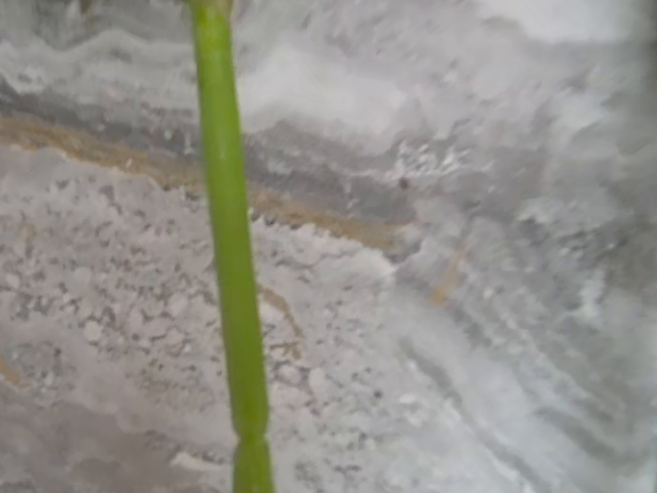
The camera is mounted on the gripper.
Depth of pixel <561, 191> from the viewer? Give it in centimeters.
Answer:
About 13.6 cm from the camera.
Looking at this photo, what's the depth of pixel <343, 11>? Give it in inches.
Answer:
Estimated at 5.1 in.
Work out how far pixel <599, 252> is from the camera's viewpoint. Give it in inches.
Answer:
I'd say 5.4 in.
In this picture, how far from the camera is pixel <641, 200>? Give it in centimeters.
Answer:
Pixel <641, 200> sits about 13.9 cm away.
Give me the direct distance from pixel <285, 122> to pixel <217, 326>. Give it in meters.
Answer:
Somewhere around 0.038 m.
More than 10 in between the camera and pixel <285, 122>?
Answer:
No.
